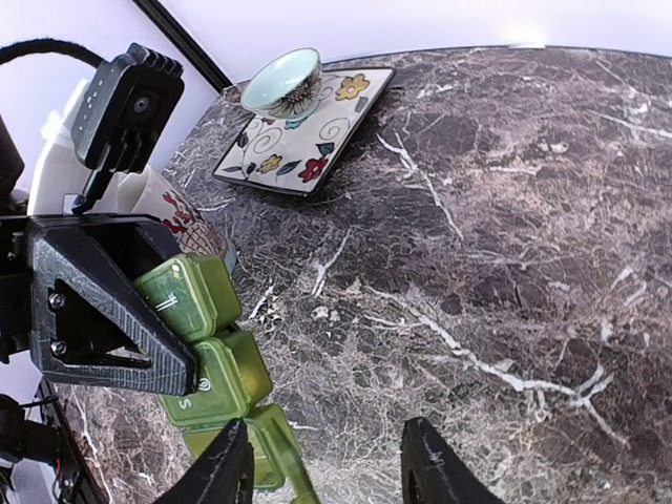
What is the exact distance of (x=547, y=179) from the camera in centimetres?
25.5

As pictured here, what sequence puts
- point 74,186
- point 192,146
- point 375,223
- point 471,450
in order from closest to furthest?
point 74,186
point 471,450
point 375,223
point 192,146

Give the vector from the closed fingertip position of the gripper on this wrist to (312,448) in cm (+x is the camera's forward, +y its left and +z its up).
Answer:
(15.1, 1.1, -9.6)

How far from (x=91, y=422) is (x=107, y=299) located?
0.44 meters

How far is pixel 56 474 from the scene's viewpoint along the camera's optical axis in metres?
0.36

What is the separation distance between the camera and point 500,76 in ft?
1.10

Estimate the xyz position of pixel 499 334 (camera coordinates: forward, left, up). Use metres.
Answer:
(0.222, -0.118, -0.055)

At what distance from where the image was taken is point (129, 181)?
0.33m

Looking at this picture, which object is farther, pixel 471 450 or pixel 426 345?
pixel 426 345

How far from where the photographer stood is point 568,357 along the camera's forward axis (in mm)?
189

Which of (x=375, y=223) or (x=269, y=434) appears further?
(x=375, y=223)

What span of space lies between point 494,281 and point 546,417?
0.340 ft

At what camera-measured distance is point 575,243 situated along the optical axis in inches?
8.65

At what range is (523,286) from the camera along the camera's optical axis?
22.8cm

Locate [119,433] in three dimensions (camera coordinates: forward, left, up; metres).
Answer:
(0.354, 0.255, -0.221)

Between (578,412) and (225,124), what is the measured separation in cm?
63.3

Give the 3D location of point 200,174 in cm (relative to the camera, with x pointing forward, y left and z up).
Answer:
(54.7, 20.3, 12.6)

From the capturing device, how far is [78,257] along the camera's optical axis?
10.7cm

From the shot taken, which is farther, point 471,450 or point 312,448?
point 312,448

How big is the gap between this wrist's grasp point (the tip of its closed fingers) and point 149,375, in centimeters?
6.1

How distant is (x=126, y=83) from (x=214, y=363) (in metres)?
0.11

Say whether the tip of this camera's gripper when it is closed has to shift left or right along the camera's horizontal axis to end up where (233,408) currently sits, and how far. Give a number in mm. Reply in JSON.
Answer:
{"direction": "left", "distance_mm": 30}

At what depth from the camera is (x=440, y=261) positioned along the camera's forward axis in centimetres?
27.1

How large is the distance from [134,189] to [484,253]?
0.34 meters

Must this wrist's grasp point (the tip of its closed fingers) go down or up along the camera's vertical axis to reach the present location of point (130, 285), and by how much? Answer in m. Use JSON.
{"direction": "up", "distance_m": 0.041}

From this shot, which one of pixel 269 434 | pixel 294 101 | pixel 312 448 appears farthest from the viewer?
pixel 294 101

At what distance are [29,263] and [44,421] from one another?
56.8 centimetres
